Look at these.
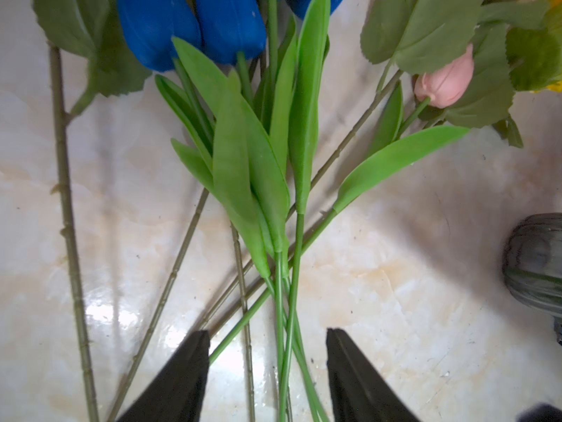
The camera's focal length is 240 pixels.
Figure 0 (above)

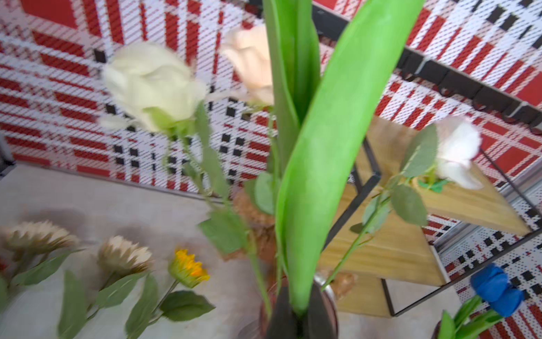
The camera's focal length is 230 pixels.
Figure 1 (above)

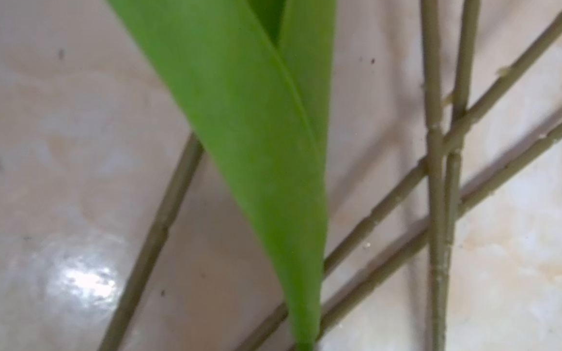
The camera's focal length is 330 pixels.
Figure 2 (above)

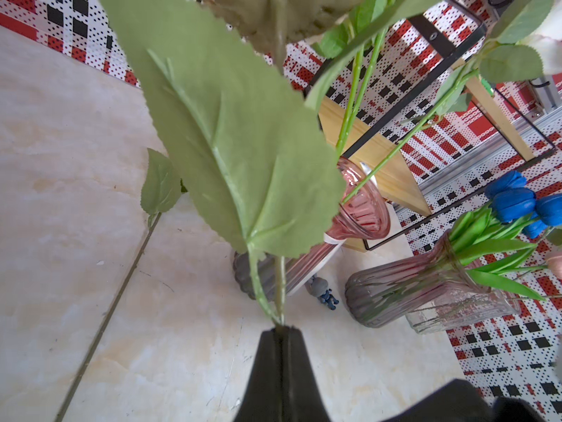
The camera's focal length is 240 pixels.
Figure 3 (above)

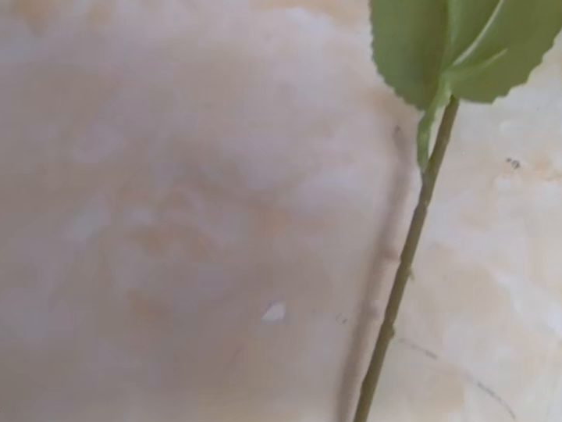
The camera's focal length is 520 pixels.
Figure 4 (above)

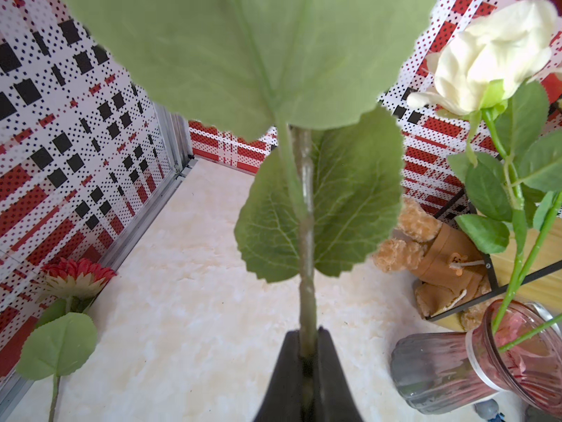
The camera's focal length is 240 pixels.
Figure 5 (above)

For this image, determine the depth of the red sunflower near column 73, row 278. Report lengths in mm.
367
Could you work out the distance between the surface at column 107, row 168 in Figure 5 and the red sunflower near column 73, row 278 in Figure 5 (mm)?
170
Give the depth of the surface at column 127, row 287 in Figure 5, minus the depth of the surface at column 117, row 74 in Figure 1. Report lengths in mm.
243
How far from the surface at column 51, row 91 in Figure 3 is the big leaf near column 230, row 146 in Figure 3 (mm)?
431
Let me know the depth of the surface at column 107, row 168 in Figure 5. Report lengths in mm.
434
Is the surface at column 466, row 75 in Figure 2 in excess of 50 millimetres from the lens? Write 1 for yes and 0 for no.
1
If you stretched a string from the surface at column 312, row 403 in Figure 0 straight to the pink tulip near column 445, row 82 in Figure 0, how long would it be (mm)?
264
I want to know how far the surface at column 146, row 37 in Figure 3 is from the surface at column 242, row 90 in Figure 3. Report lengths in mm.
27
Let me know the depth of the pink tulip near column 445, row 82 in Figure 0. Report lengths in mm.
188
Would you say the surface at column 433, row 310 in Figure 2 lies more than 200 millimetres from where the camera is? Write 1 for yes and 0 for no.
0
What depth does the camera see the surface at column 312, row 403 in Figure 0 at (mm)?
204
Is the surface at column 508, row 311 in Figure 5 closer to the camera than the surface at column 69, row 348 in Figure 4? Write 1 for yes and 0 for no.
0
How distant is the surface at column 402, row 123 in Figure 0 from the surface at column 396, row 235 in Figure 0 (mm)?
92
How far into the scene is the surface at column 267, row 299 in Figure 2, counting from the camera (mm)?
92
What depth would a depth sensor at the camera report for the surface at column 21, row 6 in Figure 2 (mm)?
73
